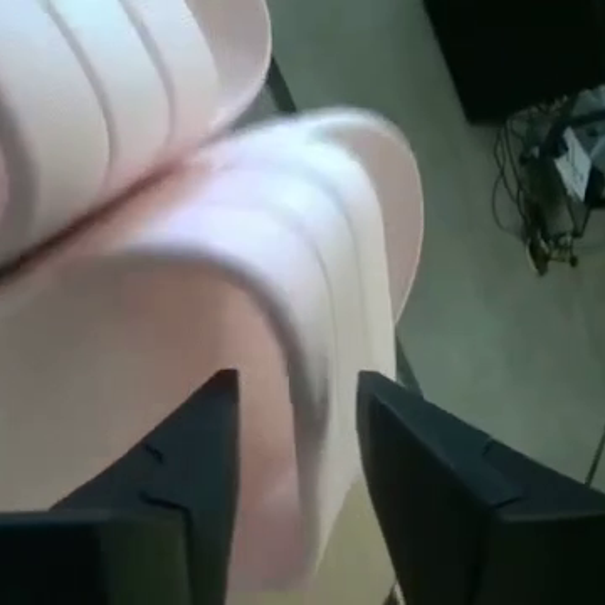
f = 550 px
**How far across, left or right, is the slide @ column 303, row 395 from the jaws (inches)? Digits only. Positive means right.**
-0.1

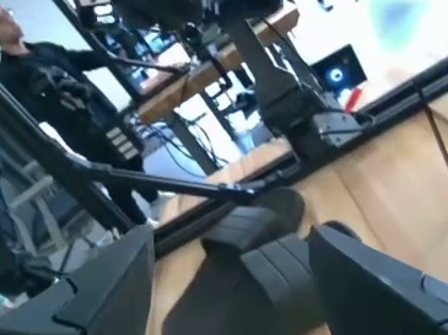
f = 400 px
**How far across, left or right, is the black slides @ column 242, row 276 from the jaws (inches)? Digits only. Count right as positive.**
+1.5

